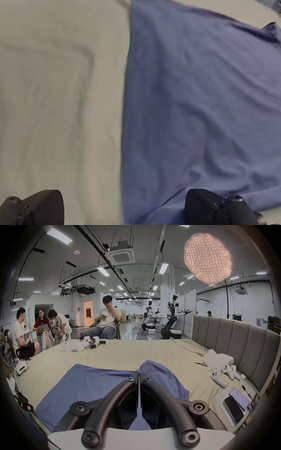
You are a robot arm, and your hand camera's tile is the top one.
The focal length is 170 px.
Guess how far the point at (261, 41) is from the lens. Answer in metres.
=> The point at (261, 41) sits about 0.404 metres away.
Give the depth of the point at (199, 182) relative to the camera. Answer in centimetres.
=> The camera is 15.9 centimetres from the point at (199, 182).
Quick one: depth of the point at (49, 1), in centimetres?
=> Maybe 32.2 centimetres.
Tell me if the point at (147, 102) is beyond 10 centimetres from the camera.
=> Yes.
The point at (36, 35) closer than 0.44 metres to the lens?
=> Yes.
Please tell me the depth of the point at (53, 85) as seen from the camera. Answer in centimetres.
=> That's 19.0 centimetres.
